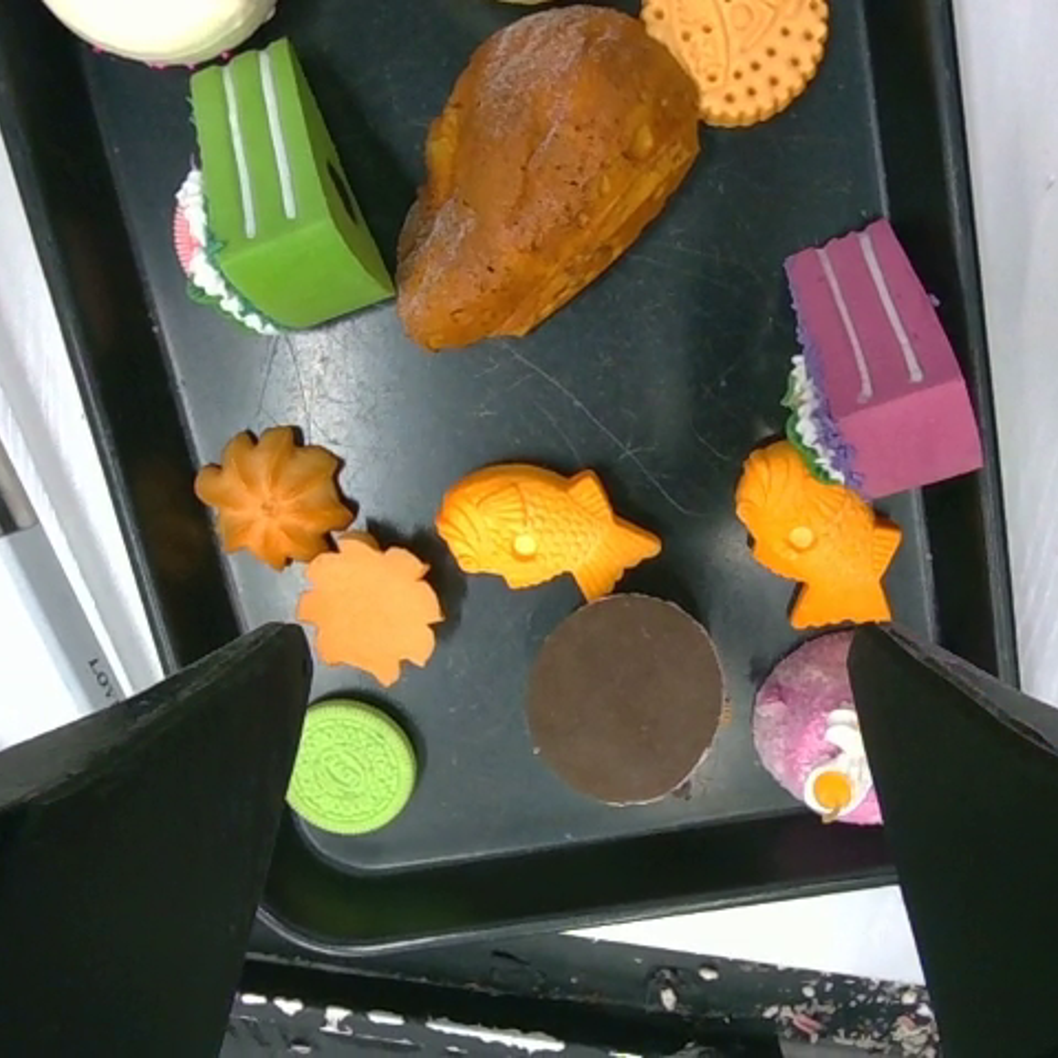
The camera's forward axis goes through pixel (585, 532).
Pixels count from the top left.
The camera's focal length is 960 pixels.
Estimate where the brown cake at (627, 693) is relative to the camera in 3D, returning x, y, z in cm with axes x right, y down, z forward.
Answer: (1.1, 4.4, 26.1)
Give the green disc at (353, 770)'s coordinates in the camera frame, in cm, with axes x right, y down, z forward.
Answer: (-7.2, 7.4, 29.7)
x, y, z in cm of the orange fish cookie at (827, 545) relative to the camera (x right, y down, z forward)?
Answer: (6.8, 0.4, 26.6)
